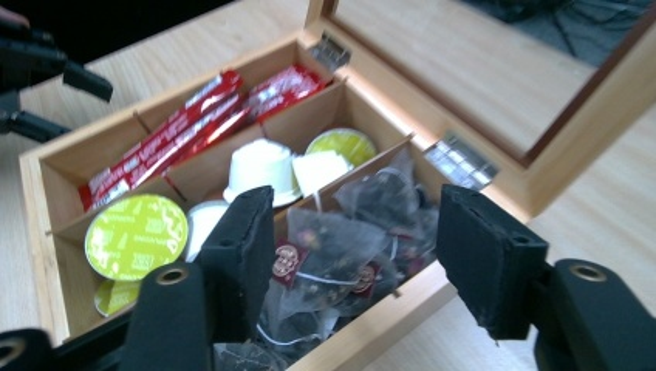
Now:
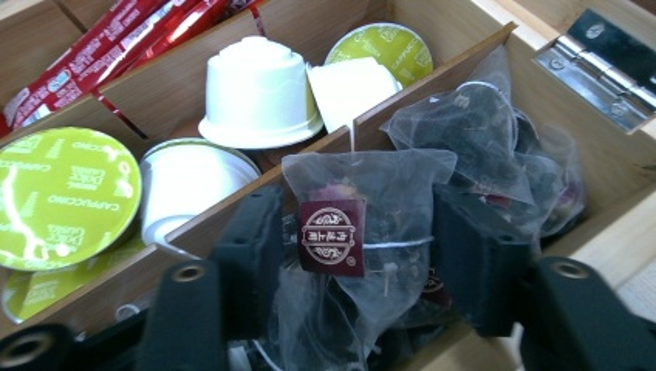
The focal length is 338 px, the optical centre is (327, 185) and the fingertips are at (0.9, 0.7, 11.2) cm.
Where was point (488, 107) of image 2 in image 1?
[397, 183]
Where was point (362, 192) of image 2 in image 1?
[318, 239]
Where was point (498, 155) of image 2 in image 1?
[404, 211]
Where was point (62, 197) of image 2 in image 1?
[141, 236]
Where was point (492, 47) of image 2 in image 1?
[400, 147]
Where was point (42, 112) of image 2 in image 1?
[122, 184]
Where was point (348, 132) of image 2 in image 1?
[315, 197]
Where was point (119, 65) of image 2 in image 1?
[173, 155]
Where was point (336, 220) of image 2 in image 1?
[291, 253]
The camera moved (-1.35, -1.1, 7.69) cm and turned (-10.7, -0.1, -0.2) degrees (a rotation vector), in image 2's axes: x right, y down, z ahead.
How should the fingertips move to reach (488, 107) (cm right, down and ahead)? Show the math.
Match in image 1: (397, 183)
Lens distortion: small
With the camera's turn undone = (397, 183) rotated by (10.7, 0.1, 0.2) degrees = (399, 119)
Parallax in x = 399 - 488 = -89 px
Pixels from centre = 399 - 327 = 72 px
Depth = (focal length × move right - pixels from centre × move ahead) / parallax = (338 × (-1.35) - 72 × 7.69) / (-89) = (-456.3 - 553.68) / (-89) = -1009.98 / (-89) = 11.3 cm
Right of the camera = (x - centre x) × depth / focal length = (488 - 327) × 11.3 / 338 = 5.4 cm
Down from the camera = (y - centre y) × depth / focal length = (107 - 185) × 11.3 / 338 = -2.6 cm
From the fingertips = (right, down, depth) - fingertips = (5.4, -2.6, 11.3) - (0.9, 0.7, 11.2) = (4.5, -3.3, 0.1) cm
Would closing now pinch that exact spot? no
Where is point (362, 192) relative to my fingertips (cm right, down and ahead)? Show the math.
Match in image 1: (318, 239)
Lens distortion: small
With the camera's turn undone = (318, 239) rotated by (10.7, 0.1, 0.2) degrees = (319, 175)
Parallax in x = 319 - 362 = -43 px
Pixels from centre = 319 - 327 = -8 px
Depth = (focal length × move right - pixels from centre × move ahead) / parallax = (338 × (-1.35) - (-8) × 7.69) / (-43) = (-456.3 - (-61.52)) / (-43) = -394.78 / (-43) = 9.2 cm
Right of the camera = (x - centre x) × depth / focal length = (362 - 327) × 9.2 / 338 = 1.0 cm
Down from the camera = (y - centre y) × depth / focal length = (192 - 185) × 9.2 / 338 = 0.2 cm
From the fingertips = (right, down, depth) - fingertips = (1.0, 0.2, 9.2) - (0.9, 0.7, 11.2) = (0.1, -0.5, -2.0) cm
Would closing now pinch that exact spot? maybe
